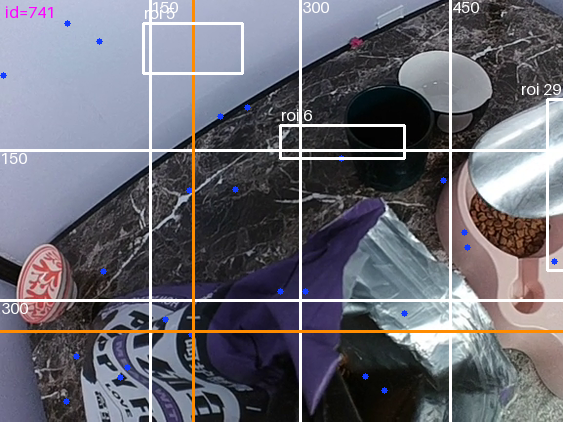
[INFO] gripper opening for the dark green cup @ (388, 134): 8.3 cm
